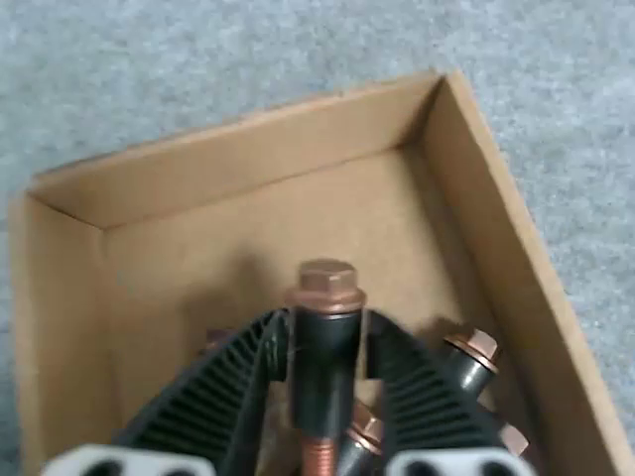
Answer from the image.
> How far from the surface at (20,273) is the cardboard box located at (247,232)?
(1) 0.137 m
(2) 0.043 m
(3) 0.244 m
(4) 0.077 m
4
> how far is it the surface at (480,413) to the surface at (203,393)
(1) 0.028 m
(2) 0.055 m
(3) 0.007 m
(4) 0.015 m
2
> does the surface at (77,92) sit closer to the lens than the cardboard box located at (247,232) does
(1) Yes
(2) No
2
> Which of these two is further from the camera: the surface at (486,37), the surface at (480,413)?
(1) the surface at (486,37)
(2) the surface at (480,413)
1
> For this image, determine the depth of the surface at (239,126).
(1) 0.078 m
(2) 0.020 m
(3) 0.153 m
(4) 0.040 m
3
